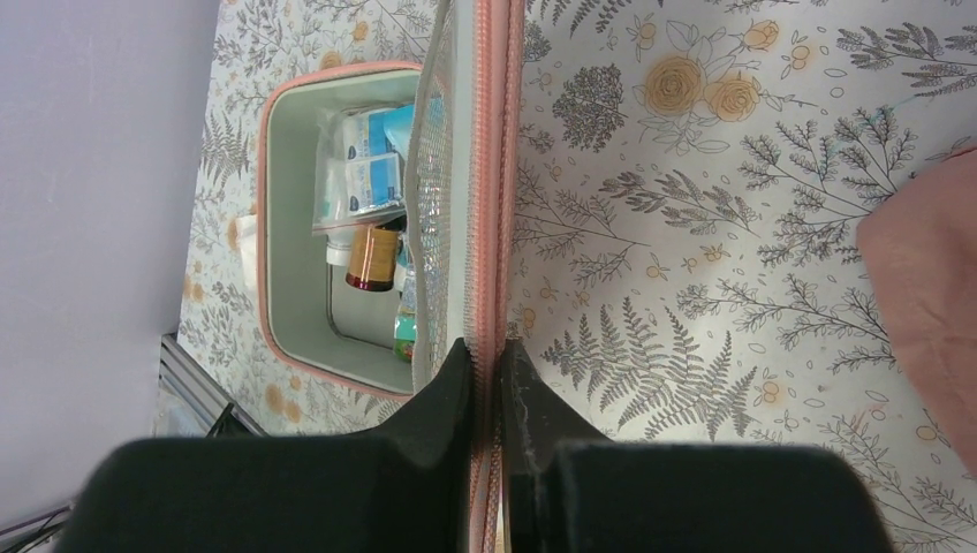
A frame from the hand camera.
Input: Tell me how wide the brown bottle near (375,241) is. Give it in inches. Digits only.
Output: 1.6
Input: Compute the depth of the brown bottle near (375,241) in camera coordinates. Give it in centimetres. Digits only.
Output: 44.3
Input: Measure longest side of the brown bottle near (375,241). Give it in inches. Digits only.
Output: 2.4
